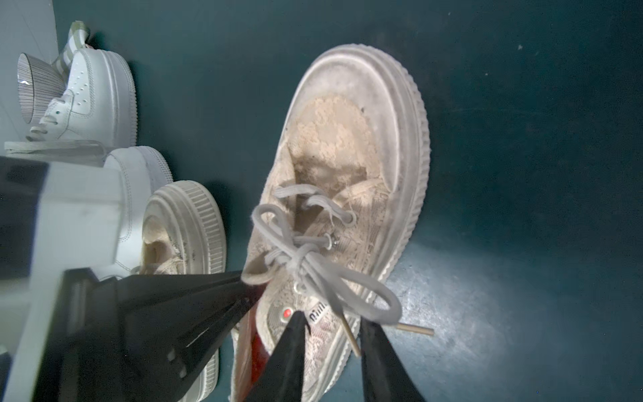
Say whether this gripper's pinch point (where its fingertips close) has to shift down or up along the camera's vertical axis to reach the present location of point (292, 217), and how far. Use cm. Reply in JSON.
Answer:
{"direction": "up", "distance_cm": 4.0}

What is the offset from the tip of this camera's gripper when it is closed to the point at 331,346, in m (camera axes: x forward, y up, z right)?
(0.049, -0.037, 0.005)

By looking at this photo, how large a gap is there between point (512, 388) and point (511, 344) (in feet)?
0.083

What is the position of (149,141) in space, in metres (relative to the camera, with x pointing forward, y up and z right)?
(0.327, 0.079, -0.251)

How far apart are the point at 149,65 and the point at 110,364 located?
0.361 m

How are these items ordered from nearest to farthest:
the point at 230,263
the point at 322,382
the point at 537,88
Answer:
the point at 537,88, the point at 322,382, the point at 230,263

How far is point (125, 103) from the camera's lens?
32.3cm

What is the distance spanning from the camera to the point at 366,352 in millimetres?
82

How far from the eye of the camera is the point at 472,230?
140mm

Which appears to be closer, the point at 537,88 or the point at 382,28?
the point at 537,88

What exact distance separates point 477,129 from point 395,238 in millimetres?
79

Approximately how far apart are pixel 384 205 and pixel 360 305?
0.060m

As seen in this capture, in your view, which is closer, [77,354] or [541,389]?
[77,354]

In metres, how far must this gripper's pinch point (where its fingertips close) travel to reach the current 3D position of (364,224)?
0.057

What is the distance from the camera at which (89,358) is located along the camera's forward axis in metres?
0.095

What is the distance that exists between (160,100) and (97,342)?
30.4 centimetres

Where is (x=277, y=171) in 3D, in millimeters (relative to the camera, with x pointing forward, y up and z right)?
(148, 17, -29)

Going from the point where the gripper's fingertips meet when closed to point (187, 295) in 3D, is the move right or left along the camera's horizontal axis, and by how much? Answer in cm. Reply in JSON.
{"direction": "left", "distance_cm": 8.0}

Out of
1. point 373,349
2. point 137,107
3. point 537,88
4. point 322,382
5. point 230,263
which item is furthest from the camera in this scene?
point 137,107

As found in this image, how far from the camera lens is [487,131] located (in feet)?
0.438

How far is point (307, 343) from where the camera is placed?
0.145 m

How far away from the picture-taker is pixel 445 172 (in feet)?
0.477

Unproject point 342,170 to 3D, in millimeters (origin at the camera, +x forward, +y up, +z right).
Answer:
(139, 17, 13)

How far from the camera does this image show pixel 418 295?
158mm

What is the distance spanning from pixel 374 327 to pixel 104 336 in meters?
0.118

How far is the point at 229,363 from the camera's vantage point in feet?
0.876
